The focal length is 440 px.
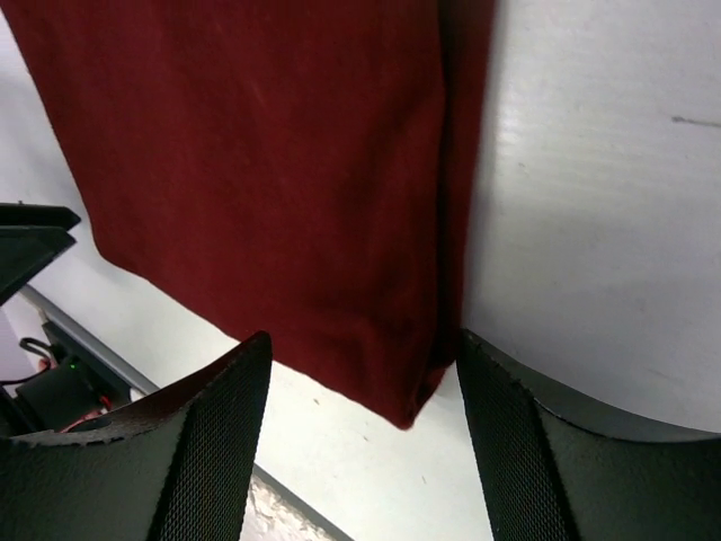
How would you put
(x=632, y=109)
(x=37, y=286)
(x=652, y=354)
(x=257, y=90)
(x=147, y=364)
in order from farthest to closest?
(x=37, y=286) > (x=147, y=364) > (x=257, y=90) > (x=652, y=354) > (x=632, y=109)

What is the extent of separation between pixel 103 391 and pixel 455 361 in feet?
1.45

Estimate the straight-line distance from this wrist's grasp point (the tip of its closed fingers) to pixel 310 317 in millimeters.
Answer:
37

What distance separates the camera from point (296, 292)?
0.18 m

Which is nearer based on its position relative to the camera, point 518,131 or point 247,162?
point 518,131

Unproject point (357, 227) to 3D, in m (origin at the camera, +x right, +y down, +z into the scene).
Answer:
(-0.004, -0.016, 0.143)

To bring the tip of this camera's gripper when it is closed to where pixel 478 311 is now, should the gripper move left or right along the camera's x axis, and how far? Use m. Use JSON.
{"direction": "right", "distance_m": 0.036}

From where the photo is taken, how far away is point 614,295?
0.370 feet

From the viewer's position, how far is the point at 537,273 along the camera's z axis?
0.403 feet

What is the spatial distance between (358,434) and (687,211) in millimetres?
171

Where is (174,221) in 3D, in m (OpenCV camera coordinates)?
(-0.095, -0.027, 0.215)

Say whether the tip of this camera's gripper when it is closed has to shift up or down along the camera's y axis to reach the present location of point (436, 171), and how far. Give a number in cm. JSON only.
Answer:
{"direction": "up", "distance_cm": 4.7}

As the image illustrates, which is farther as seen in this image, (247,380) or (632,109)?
(247,380)

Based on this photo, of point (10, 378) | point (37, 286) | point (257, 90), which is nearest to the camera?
point (257, 90)

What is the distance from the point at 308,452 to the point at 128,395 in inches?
9.73

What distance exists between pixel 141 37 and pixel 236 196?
0.07m

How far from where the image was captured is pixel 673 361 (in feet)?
0.36

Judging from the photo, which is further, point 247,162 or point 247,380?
point 247,162

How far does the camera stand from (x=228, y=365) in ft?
0.36

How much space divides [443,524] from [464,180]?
169 millimetres

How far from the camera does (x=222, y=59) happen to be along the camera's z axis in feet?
0.47

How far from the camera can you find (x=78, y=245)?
348 millimetres

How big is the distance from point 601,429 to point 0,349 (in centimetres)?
86.0

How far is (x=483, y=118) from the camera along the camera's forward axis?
0.370 ft

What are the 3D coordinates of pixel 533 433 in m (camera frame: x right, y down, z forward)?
(0.031, 0.030, 0.084)

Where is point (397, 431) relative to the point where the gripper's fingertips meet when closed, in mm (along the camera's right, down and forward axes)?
(14, 51, 48)

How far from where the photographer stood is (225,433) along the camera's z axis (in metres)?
0.10
